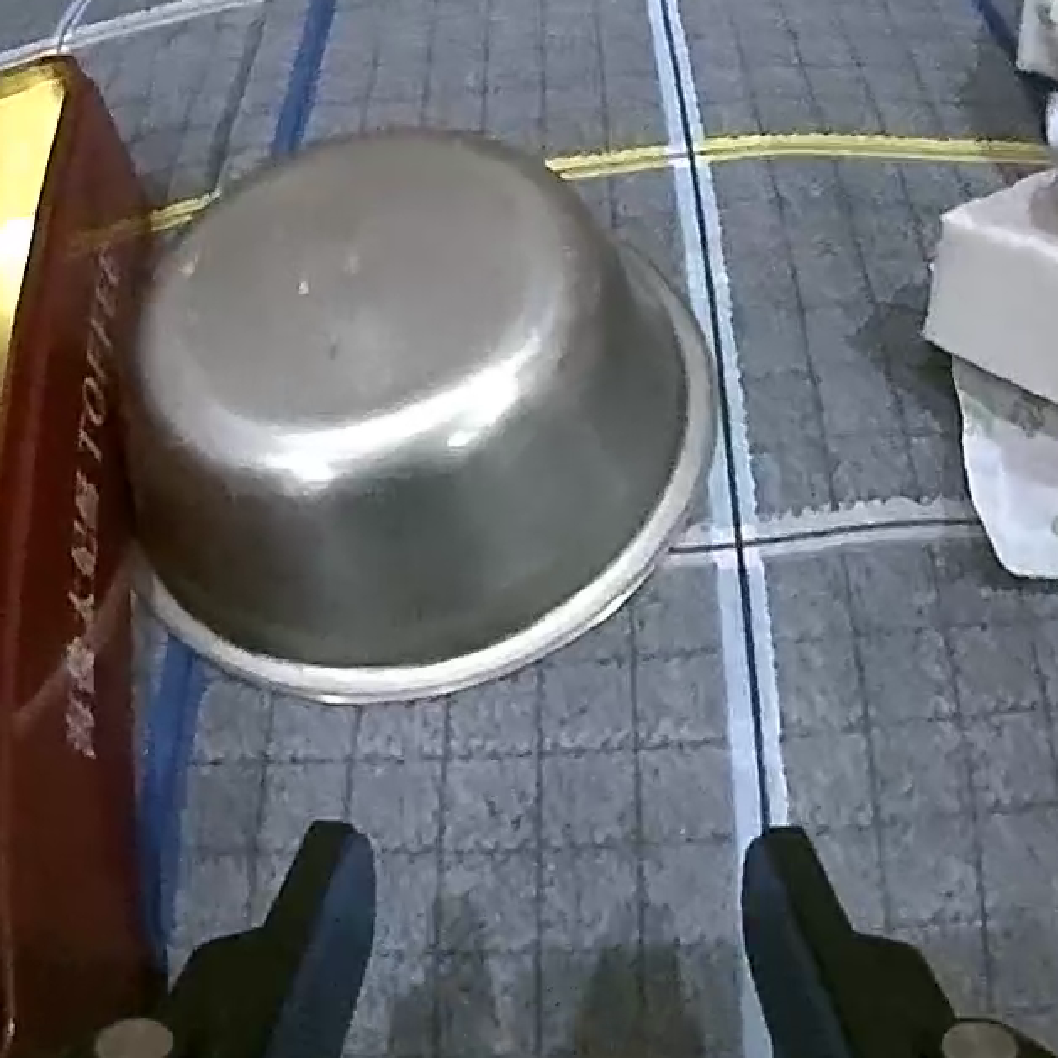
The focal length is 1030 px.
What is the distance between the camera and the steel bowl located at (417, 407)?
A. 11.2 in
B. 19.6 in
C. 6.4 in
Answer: C.
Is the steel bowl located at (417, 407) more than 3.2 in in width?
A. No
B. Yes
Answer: B.
